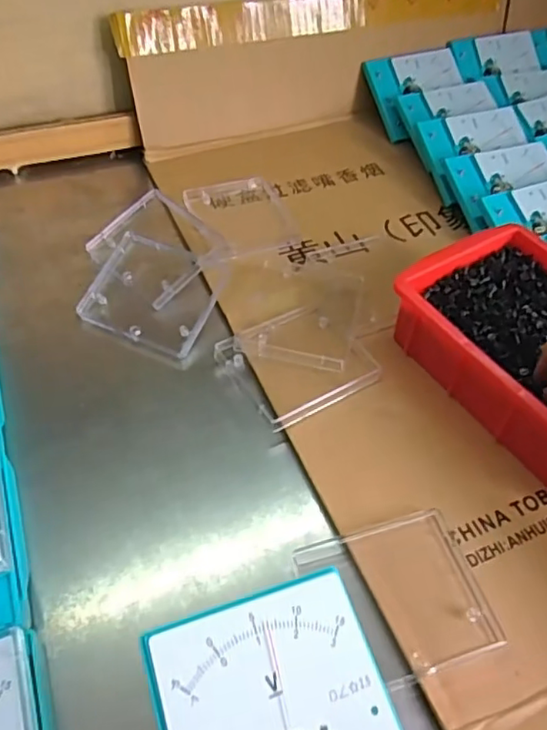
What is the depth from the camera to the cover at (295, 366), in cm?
43.8
